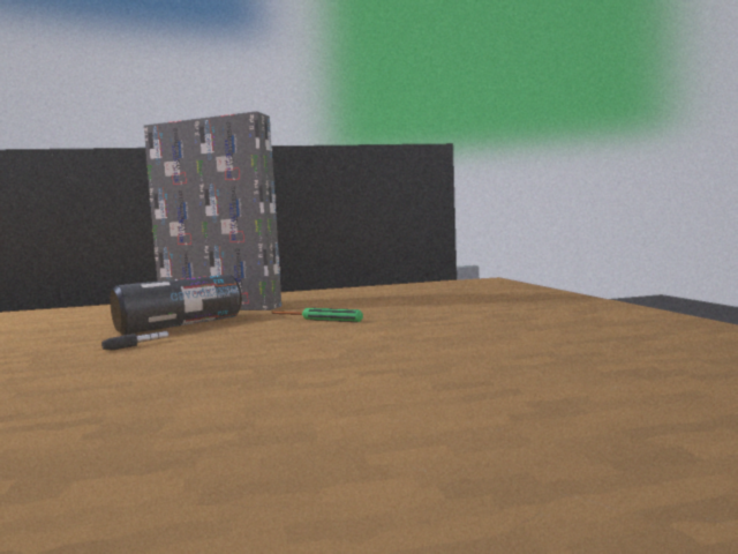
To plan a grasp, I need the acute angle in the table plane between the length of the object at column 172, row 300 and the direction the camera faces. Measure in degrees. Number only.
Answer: 51
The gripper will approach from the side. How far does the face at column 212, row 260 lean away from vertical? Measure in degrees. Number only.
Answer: 0
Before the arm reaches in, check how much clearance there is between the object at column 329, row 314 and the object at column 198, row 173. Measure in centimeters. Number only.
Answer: 5.8
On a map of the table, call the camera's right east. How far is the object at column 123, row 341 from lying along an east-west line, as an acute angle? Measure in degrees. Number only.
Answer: 40
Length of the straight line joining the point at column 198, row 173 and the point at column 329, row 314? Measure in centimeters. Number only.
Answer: 27.5
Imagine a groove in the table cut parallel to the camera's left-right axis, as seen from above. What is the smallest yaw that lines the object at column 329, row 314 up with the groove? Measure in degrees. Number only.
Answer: 26
